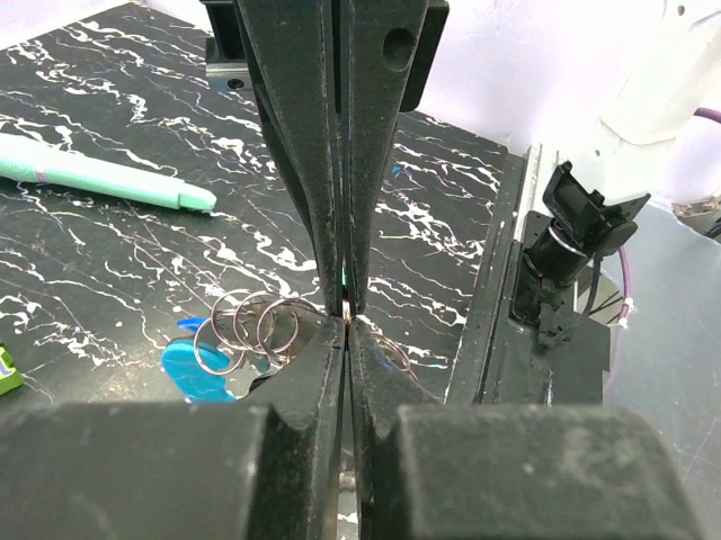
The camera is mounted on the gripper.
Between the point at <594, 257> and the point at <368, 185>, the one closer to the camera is the point at <368, 185>.
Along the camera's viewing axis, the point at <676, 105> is thirteen inches out.
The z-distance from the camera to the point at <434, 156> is twenty-six inches.
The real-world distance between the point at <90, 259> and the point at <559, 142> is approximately twenty-seven inches.
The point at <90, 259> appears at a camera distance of sixteen inches.
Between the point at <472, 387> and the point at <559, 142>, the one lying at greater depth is the point at <559, 142>.
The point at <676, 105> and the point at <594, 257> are seven inches apart.
